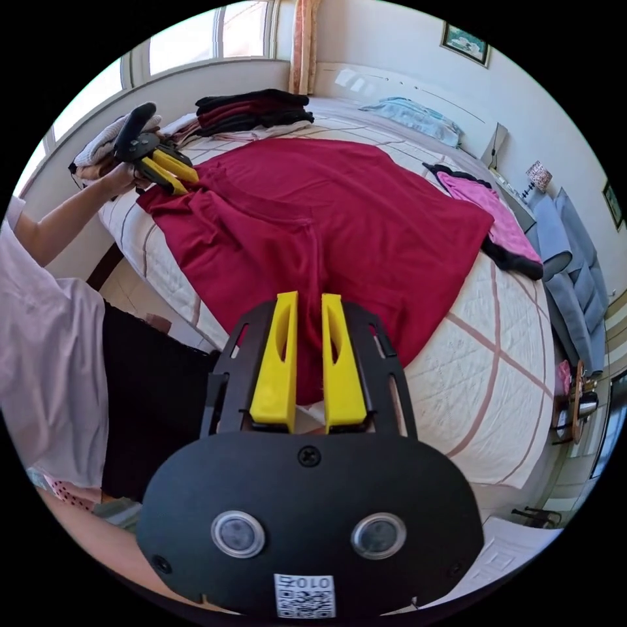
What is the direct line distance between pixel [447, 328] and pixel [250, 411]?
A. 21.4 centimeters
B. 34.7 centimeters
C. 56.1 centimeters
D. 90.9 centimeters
A
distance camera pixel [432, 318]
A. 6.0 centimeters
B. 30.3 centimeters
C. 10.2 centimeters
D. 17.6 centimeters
D
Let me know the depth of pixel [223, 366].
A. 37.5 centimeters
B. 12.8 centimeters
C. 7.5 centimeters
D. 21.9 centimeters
C
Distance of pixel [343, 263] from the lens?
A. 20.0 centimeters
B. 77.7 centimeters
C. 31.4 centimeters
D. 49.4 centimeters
A
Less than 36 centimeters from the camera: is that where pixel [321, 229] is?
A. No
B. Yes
B
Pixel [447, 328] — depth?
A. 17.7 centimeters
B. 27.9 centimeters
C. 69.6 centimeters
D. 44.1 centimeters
A
